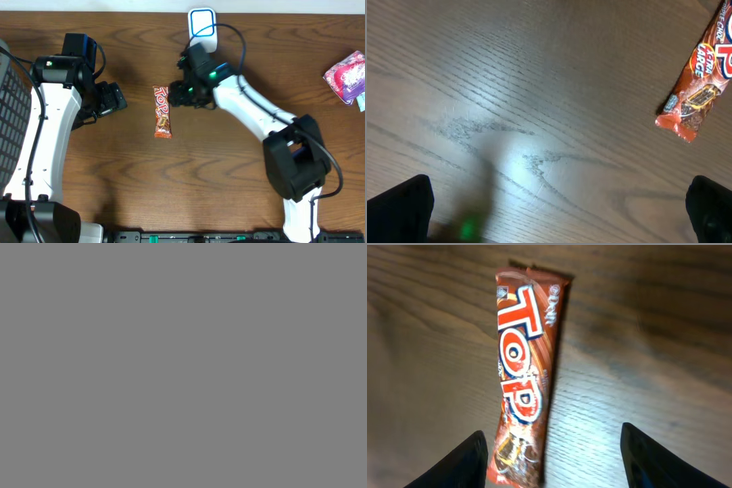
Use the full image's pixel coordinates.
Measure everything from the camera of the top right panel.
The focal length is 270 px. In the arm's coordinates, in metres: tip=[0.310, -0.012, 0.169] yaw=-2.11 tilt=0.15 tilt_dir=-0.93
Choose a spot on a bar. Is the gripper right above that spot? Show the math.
Bar: pixel (721, 46)
Where the gripper would land: (547, 73)
Offset right in the picture ≈ 0.160 m
Offset up in the picture ≈ 0.032 m
Picture right, in the arm's axes = (cos(yaw), sin(yaw)) = (cos(-2.11), sin(-2.11)) = (-0.513, -0.858)
Picture up, in the arm's axes = (-sin(yaw), cos(yaw)) = (0.858, -0.513)
Move = offset right × picture right + offset up × picture up = 0.160 × (-0.513, -0.858) + 0.032 × (0.858, -0.513) = (-0.055, -0.154) m
Goal = tip + move = (0.310, -0.012) + (-0.055, -0.154) = (0.255, -0.166) m
Distance to move = √((-0.055)² + (-0.154)²) = 0.164 m
Lined up (within 0.02 m)? 0.164 ≥ 0.02, so no
